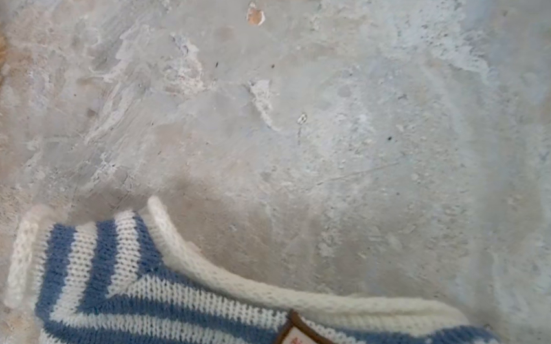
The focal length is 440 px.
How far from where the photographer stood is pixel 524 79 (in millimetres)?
207

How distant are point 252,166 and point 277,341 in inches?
2.75

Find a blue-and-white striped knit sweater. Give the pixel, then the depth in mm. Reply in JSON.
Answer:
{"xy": [206, 335], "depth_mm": 154}

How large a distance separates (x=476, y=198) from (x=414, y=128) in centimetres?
3.3

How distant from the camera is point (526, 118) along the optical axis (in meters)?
0.202

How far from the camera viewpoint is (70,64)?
208mm

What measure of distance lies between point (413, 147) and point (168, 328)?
0.116 metres

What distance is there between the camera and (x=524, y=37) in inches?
8.40

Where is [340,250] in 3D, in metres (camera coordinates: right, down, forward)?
(0.023, 0.029, 0.181)

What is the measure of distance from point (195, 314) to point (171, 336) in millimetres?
12

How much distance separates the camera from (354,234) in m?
0.184

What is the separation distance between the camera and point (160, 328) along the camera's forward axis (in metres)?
0.151

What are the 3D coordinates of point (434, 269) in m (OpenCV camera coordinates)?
(0.053, 0.034, 0.181)

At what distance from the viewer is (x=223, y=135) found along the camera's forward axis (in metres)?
0.196

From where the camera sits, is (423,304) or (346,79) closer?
(423,304)

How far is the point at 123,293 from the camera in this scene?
0.144 meters

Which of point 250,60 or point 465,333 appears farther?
point 250,60

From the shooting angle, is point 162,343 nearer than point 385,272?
Yes
